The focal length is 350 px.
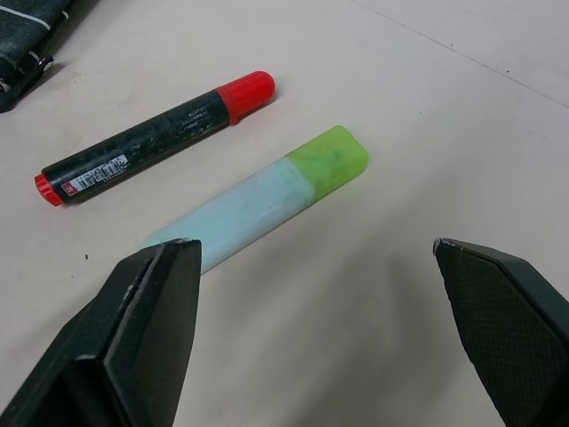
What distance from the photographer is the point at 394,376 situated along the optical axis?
12.0 cm

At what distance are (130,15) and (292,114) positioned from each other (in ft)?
0.39

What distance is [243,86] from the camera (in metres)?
0.17

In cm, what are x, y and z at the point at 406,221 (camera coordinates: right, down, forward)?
(5.6, 0.3, 15.6)

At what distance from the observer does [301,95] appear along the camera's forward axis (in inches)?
7.40

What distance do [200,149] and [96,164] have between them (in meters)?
0.05

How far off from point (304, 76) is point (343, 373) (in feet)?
0.49

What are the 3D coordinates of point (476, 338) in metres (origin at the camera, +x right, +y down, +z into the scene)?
(0.046, 0.029, 0.081)

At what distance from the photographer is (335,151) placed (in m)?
0.15

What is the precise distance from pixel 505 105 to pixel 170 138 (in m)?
0.18

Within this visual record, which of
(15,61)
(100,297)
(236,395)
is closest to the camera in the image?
(100,297)

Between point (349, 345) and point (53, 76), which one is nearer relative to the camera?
point (349, 345)

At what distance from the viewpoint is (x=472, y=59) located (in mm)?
217

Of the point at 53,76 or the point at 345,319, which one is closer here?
the point at 345,319

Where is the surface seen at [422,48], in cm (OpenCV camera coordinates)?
(8.8, -10.4, 21.8)

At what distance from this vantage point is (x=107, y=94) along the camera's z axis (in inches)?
7.04

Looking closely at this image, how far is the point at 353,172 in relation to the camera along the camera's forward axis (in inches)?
6.06

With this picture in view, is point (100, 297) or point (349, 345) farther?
point (349, 345)

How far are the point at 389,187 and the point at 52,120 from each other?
0.546 ft

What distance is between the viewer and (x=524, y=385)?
6.6cm

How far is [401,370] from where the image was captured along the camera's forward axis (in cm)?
12.1

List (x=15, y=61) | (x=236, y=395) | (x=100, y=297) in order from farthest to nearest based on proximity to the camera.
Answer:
(x=15, y=61)
(x=236, y=395)
(x=100, y=297)

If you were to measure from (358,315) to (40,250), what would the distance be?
5.08 inches
